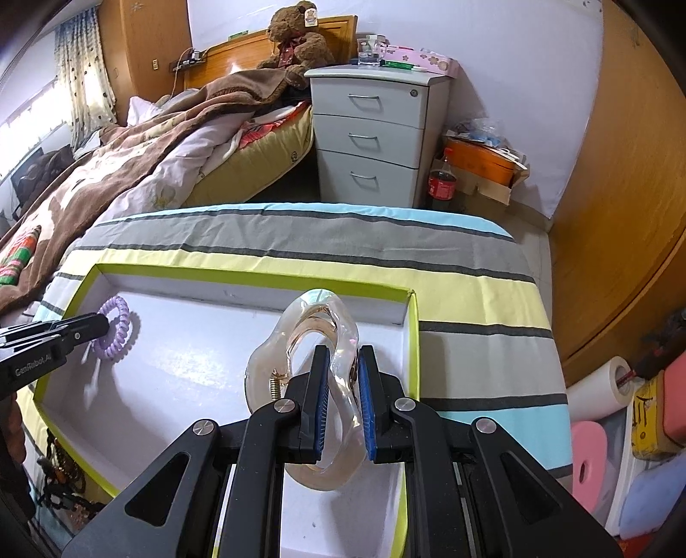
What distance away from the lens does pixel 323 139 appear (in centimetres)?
82.7

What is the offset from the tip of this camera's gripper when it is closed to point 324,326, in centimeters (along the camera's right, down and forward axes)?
(-0.9, -1.8, 0.2)

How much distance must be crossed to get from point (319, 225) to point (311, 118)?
792mm

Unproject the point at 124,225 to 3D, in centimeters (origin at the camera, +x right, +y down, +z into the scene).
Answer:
(-28.9, -8.4, 25.8)

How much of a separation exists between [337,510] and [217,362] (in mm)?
111

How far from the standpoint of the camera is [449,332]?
0.523 ft

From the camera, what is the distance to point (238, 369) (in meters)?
0.14

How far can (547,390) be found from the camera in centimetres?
12.6

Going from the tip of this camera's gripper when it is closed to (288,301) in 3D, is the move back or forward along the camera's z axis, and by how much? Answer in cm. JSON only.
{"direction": "forward", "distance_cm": 3.2}

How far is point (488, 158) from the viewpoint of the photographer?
2.574ft

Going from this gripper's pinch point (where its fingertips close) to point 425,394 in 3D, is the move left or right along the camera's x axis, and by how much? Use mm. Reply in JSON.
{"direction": "right", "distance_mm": 47}

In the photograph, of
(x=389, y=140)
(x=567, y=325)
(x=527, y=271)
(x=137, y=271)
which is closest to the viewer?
(x=137, y=271)

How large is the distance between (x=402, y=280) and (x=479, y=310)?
0.06 metres

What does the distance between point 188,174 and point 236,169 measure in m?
0.18

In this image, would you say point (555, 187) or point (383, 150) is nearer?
point (383, 150)

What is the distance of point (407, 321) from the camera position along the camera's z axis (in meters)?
0.14

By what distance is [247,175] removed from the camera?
70.9 cm

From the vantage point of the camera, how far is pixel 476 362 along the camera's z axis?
0.477ft

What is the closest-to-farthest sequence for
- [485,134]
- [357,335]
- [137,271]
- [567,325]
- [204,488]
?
[204,488]
[357,335]
[137,271]
[567,325]
[485,134]

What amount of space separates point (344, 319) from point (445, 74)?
1027mm

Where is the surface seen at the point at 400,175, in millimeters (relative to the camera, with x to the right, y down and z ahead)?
(195, -372, 804)

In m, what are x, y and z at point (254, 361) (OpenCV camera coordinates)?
(-0.041, 0.035, 0.117)

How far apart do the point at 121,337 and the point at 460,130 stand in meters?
1.20

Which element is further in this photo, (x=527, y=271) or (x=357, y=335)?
(x=527, y=271)

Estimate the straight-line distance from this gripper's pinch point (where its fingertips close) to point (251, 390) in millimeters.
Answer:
47

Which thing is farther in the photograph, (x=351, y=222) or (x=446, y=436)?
(x=351, y=222)

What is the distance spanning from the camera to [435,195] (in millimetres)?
875
